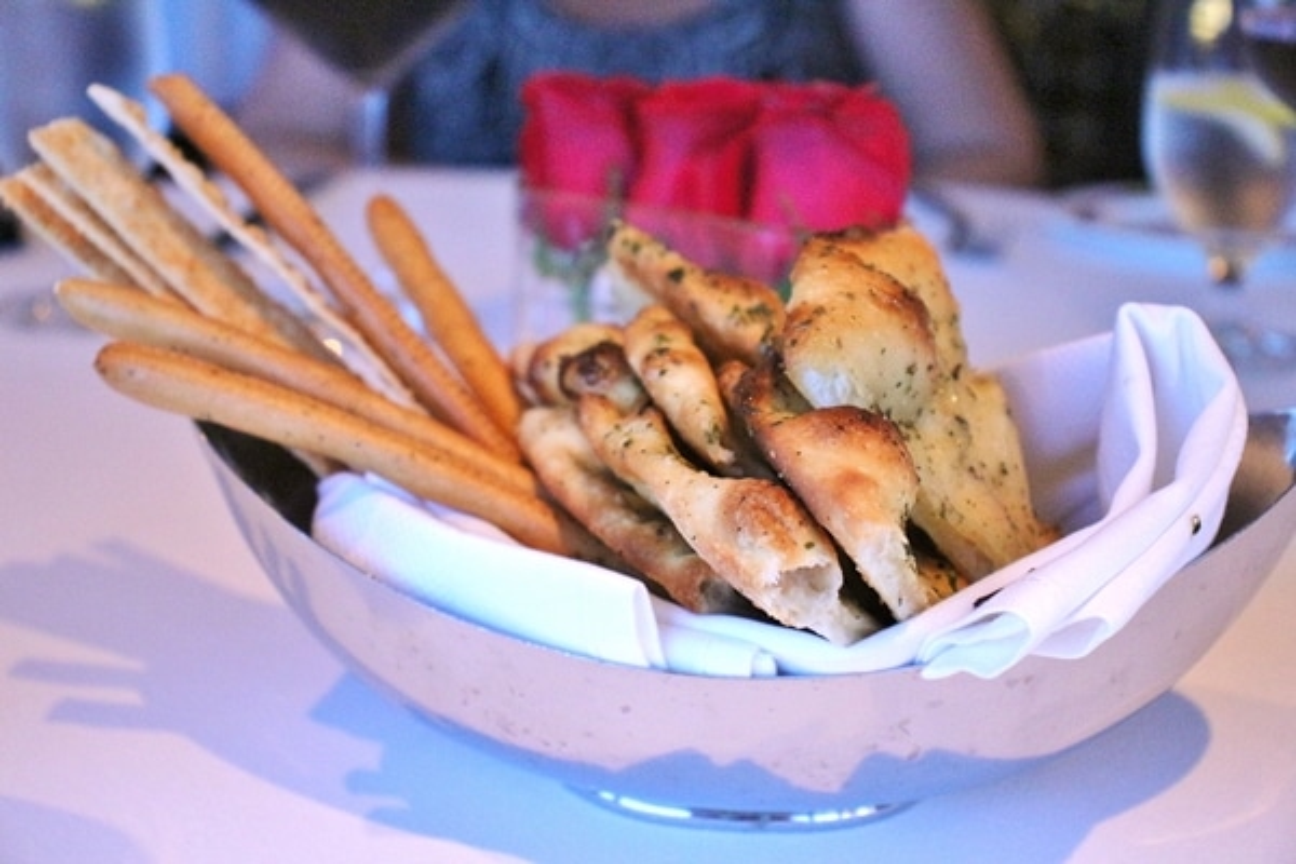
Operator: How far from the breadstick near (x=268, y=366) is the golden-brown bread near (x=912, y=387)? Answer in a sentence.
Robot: From the golden-brown bread near (x=912, y=387) to the breadstick near (x=268, y=366) it is 19.5 centimetres.
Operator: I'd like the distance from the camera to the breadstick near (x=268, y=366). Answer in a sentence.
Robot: In camera coordinates, the breadstick near (x=268, y=366) has a depth of 69.0 centimetres.
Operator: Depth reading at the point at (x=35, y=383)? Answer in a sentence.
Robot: From the viewpoint of this photo, the point at (x=35, y=383) is 100.7 centimetres away.
